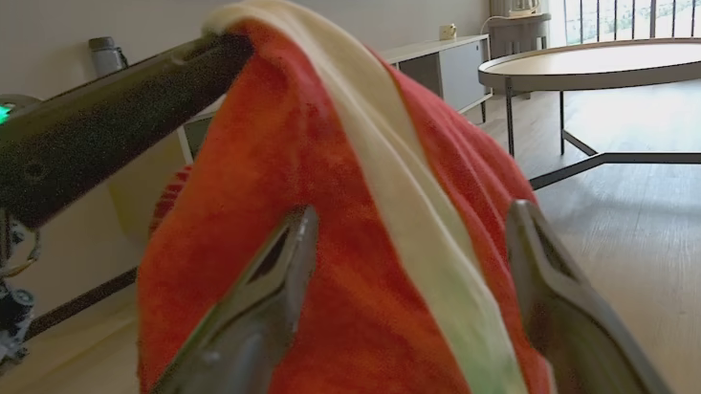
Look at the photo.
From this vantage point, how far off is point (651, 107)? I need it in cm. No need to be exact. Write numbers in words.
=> Two hundred nineteen centimetres.
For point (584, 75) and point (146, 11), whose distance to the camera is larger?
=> Point (146, 11).
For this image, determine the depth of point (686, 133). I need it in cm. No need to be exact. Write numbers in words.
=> One hundred seventy-eight centimetres.
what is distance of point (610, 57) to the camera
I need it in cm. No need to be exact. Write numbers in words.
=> One hundred twenty-two centimetres.
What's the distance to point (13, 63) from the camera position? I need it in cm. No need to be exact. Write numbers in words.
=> One hundred seventeen centimetres.
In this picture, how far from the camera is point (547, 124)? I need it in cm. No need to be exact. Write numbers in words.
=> Two hundred twenty-seven centimetres.
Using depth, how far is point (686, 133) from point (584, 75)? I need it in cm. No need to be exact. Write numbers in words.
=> One hundred seven centimetres.
